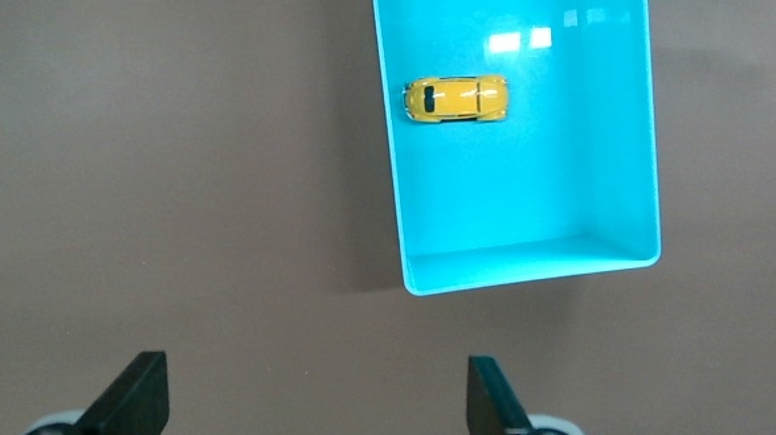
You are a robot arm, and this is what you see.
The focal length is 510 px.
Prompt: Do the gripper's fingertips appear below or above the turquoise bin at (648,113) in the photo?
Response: below

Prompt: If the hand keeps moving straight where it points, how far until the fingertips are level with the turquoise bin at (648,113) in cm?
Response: 28.8

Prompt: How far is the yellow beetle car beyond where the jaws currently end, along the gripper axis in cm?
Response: 36.2

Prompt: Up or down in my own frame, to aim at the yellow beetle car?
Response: up

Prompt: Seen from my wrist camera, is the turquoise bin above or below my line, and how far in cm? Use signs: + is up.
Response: +8.6

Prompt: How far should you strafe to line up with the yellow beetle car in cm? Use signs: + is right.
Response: +11.4

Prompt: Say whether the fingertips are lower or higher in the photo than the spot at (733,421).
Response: higher

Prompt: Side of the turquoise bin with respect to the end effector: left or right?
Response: right

